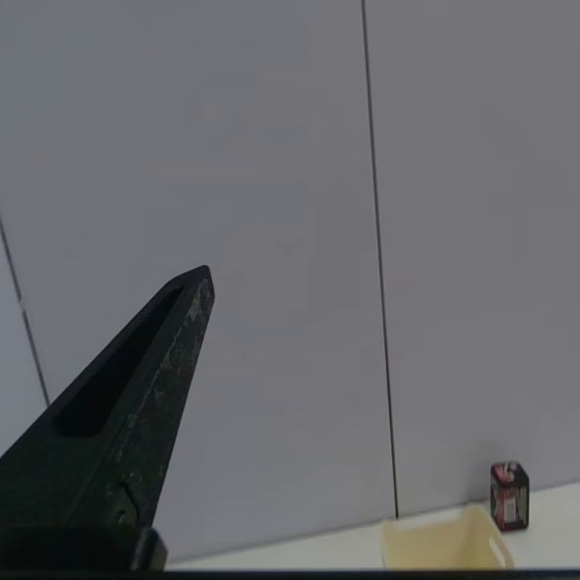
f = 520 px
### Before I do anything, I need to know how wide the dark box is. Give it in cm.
around 4.9 centimeters

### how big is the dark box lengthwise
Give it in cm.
around 8.8 centimeters

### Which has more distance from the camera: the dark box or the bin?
the dark box

